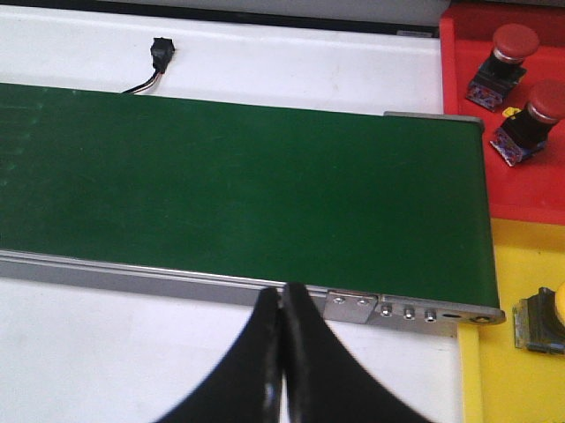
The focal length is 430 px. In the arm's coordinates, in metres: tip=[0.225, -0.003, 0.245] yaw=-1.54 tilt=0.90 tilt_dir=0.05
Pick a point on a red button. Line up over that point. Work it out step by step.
Red button: pixel (516, 41)
Spot straight below the gripper: (297, 399)
Error right in the image ≈ 0.198 m
Error up in the image ≈ 0.278 m
Image right, in the arm's axes = (cos(yaw), sin(yaw)) = (cos(-1.54), sin(-1.54)) = (0.031, -1.000)
Image up, in the arm's axes = (-sin(yaw), cos(yaw)) = (1.000, 0.031)
Move = error right × image right + error up × image up = 0.198 × (0.031, -1.000) + 0.278 × (1.000, 0.031) = (0.284, -0.189) m
Goal = tip + move = (0.225, -0.003) + (0.284, -0.189) = (0.509, -0.192) m
Distance to move = √(0.284² + (-0.189)²) = 0.341 m
Lined up before moving (within 0.02 m)? 0.341 ≥ 0.02, so no
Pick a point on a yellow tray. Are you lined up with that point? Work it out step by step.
Yellow tray: pixel (513, 385)
Spot straight below the gripper: (297, 399)
Error right in the image ≈ 0.158 m
Error up in the image ≈ 0.015 m
Image right, in the arm's axes = (cos(yaw), sin(yaw)) = (cos(-1.54), sin(-1.54)) = (0.031, -1.000)
Image up, in the arm's axes = (-sin(yaw), cos(yaw)) = (1.000, 0.031)
Move = error right × image right + error up × image up = 0.158 × (0.031, -1.000) + 0.015 × (1.000, 0.031) = (0.020, -0.158) m
Goal = tip + move = (0.225, -0.003) + (0.020, -0.158) = (0.245, -0.161) m
Distance to move = √(0.020² + (-0.158)²) = 0.159 m
Lined up (within 0.02 m)? 0.159 ≥ 0.02, so no
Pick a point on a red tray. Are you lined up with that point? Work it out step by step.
Red tray: pixel (526, 191)
Spot straight below the gripper: (297, 399)
Error right in the image ≈ 0.211 m
Error up in the image ≈ 0.176 m
Image right, in the arm's axes = (cos(yaw), sin(yaw)) = (cos(-1.54), sin(-1.54)) = (0.031, -1.000)
Image up, in the arm's axes = (-sin(yaw), cos(yaw)) = (1.000, 0.031)
Move = error right × image right + error up × image up = 0.211 × (0.031, -1.000) + 0.176 × (1.000, 0.031) = (0.183, -0.206) m
Goal = tip + move = (0.225, -0.003) + (0.183, -0.206) = (0.408, -0.209) m
Distance to move = √(0.183² + (-0.206)²) = 0.276 m
Lined up (within 0.02 m)? 0.276 ≥ 0.02, so no
